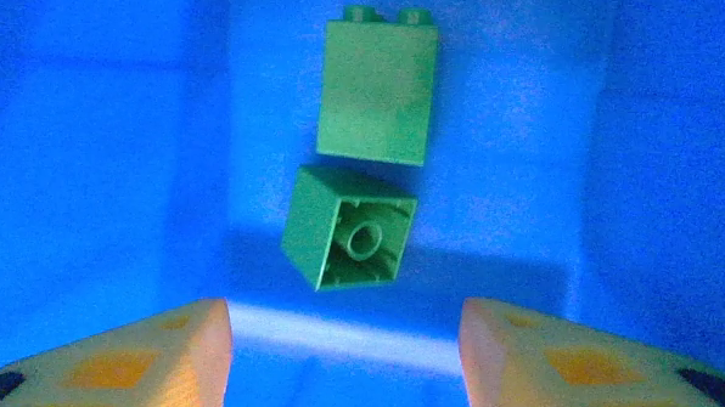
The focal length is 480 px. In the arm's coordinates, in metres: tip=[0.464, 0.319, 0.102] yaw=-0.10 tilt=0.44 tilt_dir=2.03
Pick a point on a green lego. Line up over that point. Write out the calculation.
Green lego: at (348, 226)
Spot straight below the gripper: (393, 230)
Error right in the picture ≈ -0.012 m
Error up in the picture ≈ 0.004 m
Picture right, in the arm's axes = (cos(yaw), sin(yaw)) = (cos(-0.10), sin(-0.10)) = (0.995, -0.100)
Picture up, in the arm's axes = (-sin(yaw), cos(yaw)) = (0.100, 0.995)
Move = error right × picture right + error up × picture up = -0.012 × (0.995, -0.100) + 0.004 × (0.100, 0.995) = (-0.012, 0.005) m
New position = tip + move = (0.464, 0.319) + (-0.012, 0.005) = (0.452, 0.324) m
Length of the move = √((-0.012)² + 0.005²) = 0.013 m
Already lined up (within 0.02 m)? 0.013 < 0.02, so yes
